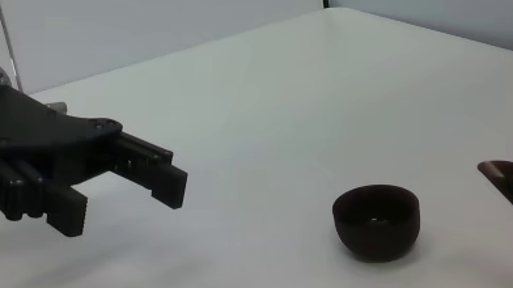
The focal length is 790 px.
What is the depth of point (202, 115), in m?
0.740
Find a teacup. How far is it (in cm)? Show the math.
Location: (378, 221)
Edges: (335, 223), (419, 223)
Apparent size = 419 - 335 = 84 px
Actual size: about 4.8 cm
Distance = focal length * actual size / apparent size = 790 * 4.8 / 84 = 45.1 cm
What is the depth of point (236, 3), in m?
0.981
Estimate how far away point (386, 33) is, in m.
0.887
